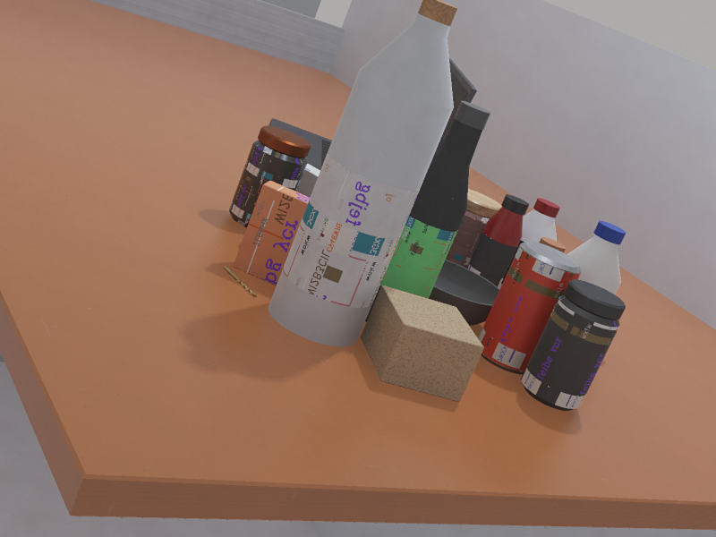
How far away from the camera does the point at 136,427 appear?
710 mm

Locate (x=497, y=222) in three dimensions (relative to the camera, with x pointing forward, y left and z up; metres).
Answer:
(1.269, -0.162, 0.054)

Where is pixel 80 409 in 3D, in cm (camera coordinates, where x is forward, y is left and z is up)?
(70.5, 17.9, -9.1)

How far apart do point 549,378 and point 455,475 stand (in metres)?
0.24

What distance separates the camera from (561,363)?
1023 mm

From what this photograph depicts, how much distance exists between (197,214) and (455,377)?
0.38 m

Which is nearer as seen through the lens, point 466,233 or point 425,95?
point 425,95

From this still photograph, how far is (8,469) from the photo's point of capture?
85.13 inches

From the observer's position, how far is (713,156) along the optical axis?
1668 millimetres

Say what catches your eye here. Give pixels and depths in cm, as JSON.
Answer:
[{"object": "jar", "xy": [269, 164], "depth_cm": 118.0}]

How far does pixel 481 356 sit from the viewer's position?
43.41 inches

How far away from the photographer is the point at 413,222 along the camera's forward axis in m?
1.03

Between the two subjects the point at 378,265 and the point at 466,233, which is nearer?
the point at 378,265

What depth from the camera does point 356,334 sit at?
991 mm

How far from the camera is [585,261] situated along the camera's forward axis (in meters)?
1.10

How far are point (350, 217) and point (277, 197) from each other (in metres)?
0.13

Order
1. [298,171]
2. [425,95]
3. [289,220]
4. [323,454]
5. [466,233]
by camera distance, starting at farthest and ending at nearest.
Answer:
[466,233], [298,171], [289,220], [425,95], [323,454]

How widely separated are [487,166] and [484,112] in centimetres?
109.2
